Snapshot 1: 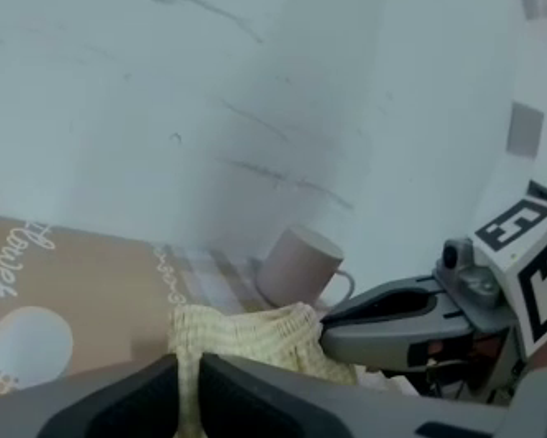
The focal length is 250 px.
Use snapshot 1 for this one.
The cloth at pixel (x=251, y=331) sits 14.8cm from the camera.
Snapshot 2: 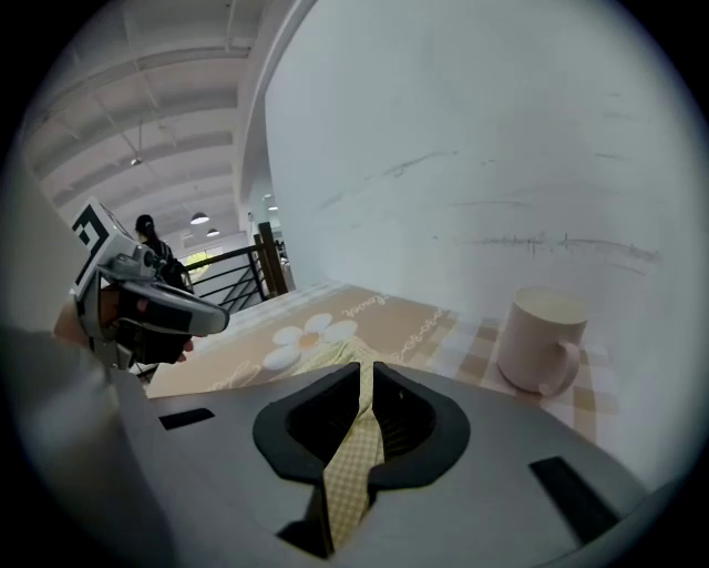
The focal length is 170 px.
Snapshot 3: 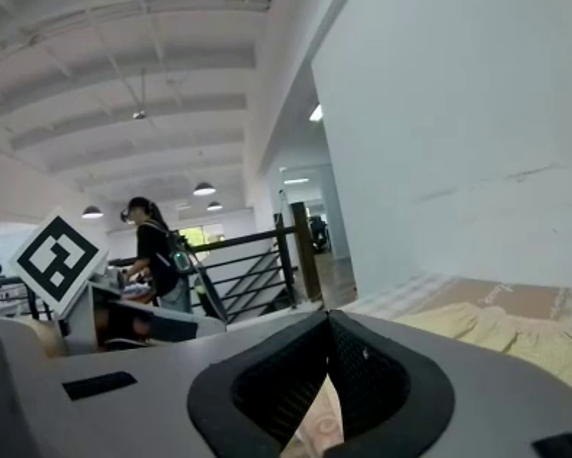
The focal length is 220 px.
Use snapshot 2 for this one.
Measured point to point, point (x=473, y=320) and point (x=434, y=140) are 31.4cm apart.
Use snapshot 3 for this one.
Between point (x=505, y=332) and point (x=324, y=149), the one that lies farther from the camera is point (x=324, y=149).
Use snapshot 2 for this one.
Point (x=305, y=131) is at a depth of 49.1cm.
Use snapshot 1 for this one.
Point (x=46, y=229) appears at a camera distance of 19.6cm.
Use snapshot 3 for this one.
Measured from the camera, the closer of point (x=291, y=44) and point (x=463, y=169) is point (x=463, y=169).
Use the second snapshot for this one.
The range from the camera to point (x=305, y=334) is 31.3cm.
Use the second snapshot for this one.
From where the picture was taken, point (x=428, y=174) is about 25.3cm away.
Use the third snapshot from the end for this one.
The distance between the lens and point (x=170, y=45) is 21.6cm.
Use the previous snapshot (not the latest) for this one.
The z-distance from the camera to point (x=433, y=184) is 25.3cm.
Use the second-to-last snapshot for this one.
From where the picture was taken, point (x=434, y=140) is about 21.9cm away.
